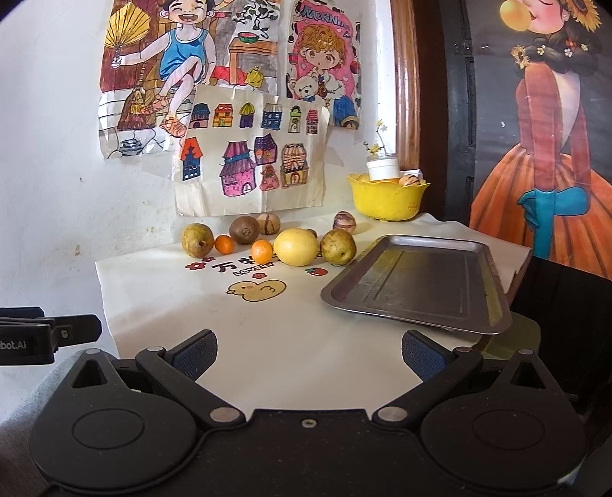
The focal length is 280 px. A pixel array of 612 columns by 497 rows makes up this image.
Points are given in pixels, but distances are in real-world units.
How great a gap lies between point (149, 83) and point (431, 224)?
0.692m

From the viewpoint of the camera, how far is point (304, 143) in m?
0.616

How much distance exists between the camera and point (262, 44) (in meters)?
0.468

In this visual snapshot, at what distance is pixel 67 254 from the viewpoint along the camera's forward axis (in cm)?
35.9

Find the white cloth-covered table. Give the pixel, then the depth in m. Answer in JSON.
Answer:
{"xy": [268, 344], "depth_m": 0.238}

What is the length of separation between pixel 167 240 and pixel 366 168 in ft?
1.856

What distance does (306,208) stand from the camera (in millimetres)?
680

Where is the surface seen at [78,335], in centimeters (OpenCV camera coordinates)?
(-14.4, 4.5, 13.1)

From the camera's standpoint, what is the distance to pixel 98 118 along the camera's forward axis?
33.0 cm

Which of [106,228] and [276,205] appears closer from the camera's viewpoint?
[106,228]

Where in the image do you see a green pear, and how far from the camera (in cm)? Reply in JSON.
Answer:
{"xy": [197, 240], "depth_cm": 39.6}

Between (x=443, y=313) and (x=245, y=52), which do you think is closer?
(x=443, y=313)

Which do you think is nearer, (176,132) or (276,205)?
(176,132)

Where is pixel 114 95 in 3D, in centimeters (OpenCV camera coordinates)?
(-32.2, -27.8, 32.8)

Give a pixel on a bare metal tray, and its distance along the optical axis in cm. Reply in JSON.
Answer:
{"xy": [421, 283], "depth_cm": 34.6}

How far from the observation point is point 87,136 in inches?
12.94

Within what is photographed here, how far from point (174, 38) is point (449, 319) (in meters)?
0.608

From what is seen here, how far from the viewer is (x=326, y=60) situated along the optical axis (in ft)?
1.912

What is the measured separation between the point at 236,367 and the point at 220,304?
0.344 feet

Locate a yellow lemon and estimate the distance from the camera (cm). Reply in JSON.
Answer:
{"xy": [295, 247], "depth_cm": 38.3}

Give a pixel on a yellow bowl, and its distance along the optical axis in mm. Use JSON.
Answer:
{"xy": [386, 201], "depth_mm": 623}

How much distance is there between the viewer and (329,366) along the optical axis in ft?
0.703

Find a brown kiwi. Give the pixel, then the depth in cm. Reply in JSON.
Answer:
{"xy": [244, 229], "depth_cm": 47.3}
